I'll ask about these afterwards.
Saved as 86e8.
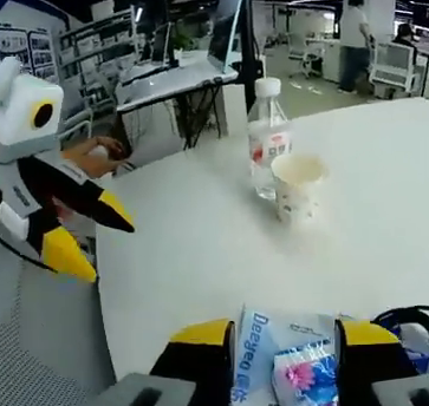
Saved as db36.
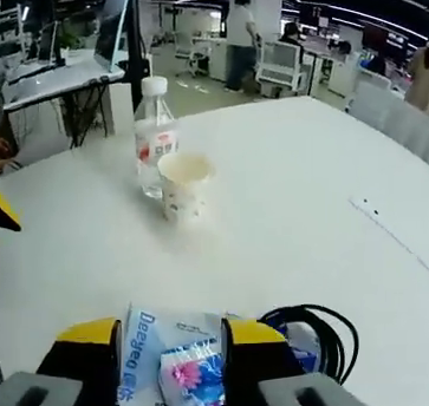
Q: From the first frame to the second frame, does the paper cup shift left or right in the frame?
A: left
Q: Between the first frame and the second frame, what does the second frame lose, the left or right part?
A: left
